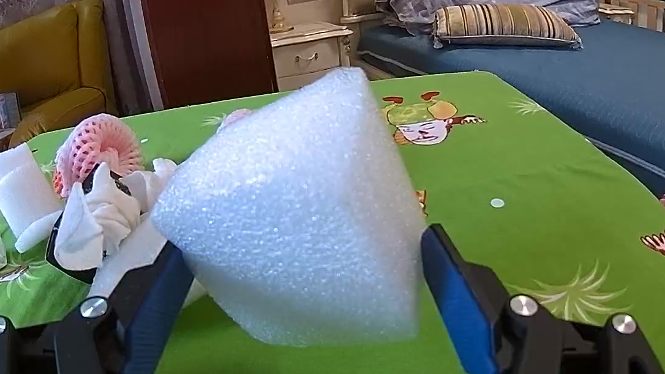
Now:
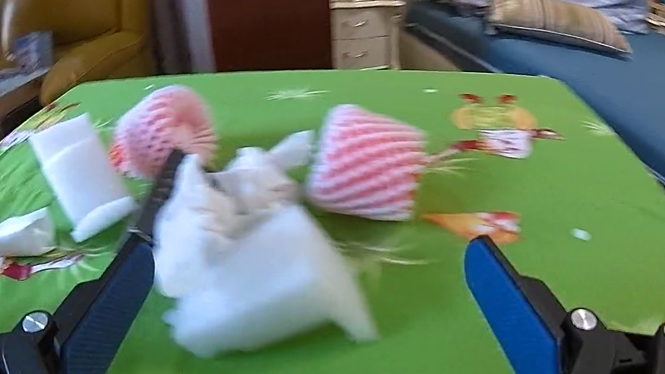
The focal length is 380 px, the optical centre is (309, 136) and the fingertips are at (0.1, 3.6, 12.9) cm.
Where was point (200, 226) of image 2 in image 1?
[102, 215]
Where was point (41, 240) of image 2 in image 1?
out of view
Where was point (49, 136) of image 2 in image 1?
out of view
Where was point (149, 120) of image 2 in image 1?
[77, 144]
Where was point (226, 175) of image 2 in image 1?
[132, 179]
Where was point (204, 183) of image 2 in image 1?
[108, 184]
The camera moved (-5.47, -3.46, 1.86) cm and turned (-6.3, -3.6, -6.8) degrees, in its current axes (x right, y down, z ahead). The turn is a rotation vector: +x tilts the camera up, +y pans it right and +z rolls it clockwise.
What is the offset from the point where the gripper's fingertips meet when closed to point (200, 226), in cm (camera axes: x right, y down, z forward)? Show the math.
In image 1: (102, 215)
Lens distortion: large, but it has little effect on this depth
Corrected for the turn = (102, 215) rotated by (6.3, 3.6, 6.8) degrees = (129, 148)
Shift in y = 148 - 226 = -78 px
Pixels from centre = 148 - 136 = 12 px
Depth = (focal length · move down - pixels from centre · move ahead) / shift = (380 · (-3.46) - 12 · 1.86) / (-78) = (-1314.8 - 22.32) / (-78) = -1337.12 / (-78) = 17.1 cm
Right of the camera ≈ -5.1 cm
Down from the camera ≈ 4.3 cm
Offset = (right, down, depth) - fingertips = (-5.1, 4.3, 17.1) - (0.1, 3.6, 12.9) = (-5.2, 0.7, 4.2) cm
Between the fingers? no
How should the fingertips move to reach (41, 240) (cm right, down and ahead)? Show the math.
In image 1: out of view, so can't triangulate
Depth by eye ≈ 22.6 cm
Right of the camera ≈ -20.2 cm
Down from the camera ≈ 7.8 cm
Offset = (right, down, depth) - fingertips = (-20.2, 7.8, 22.6) - (0.1, 3.6, 12.9) = (-20.3, 4.2, 9.7) cm
Between the fingers? no
